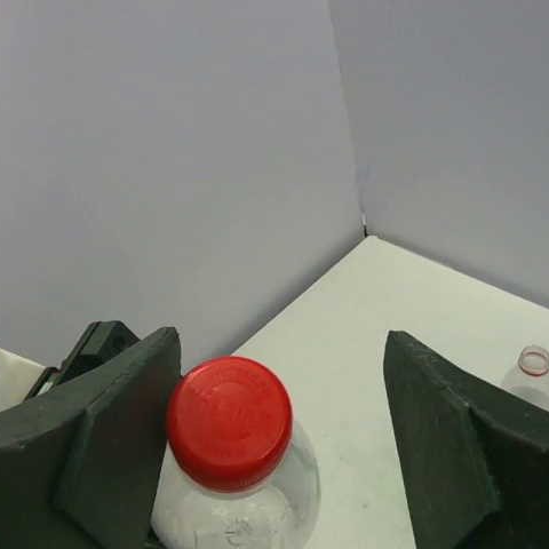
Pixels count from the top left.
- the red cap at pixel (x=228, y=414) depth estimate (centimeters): 11.9
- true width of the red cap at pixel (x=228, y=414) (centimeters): 3.0
